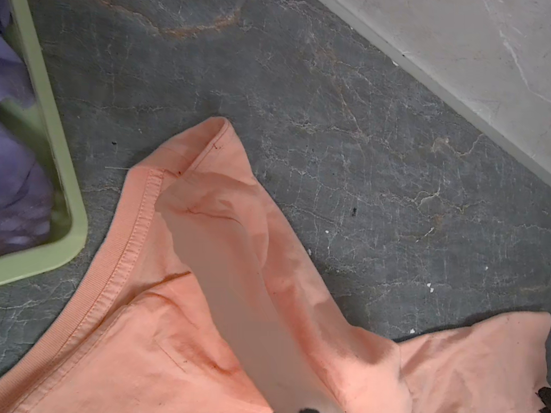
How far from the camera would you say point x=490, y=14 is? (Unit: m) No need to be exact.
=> Approximately 0.37 m.
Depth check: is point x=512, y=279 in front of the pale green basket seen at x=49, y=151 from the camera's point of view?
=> No
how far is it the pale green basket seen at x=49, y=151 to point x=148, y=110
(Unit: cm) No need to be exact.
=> ~7 cm
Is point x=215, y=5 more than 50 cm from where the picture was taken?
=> No
